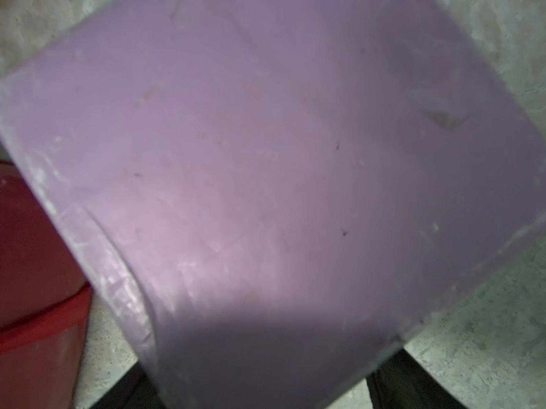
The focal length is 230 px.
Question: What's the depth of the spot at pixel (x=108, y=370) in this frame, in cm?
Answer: 14.0 centimeters

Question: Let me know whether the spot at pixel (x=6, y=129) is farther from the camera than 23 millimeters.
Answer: Yes

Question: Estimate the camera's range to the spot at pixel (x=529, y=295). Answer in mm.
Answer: 157 millimeters

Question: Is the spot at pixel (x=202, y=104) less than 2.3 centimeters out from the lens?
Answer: No

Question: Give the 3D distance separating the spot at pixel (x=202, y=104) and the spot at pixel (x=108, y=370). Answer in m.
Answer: 0.168 meters

